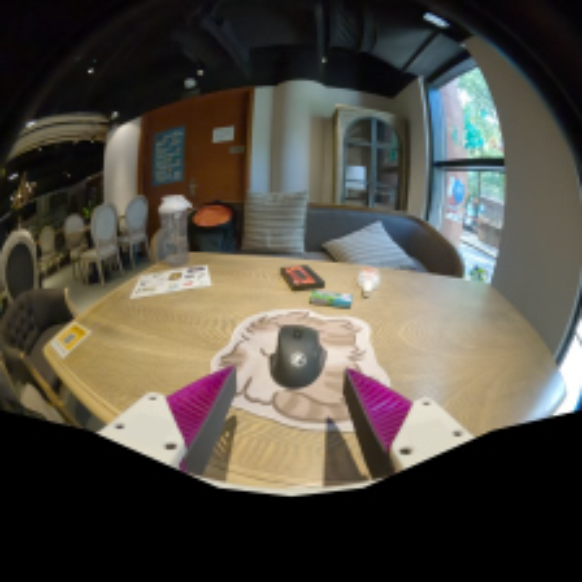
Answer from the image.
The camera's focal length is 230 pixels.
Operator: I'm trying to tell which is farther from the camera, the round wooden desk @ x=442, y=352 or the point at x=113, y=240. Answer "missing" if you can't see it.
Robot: the point at x=113, y=240
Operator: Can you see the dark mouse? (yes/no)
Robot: yes
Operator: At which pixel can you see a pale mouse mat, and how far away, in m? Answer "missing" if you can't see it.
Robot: x=261, y=333, 0.373 meters
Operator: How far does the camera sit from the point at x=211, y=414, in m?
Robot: 0.096 meters
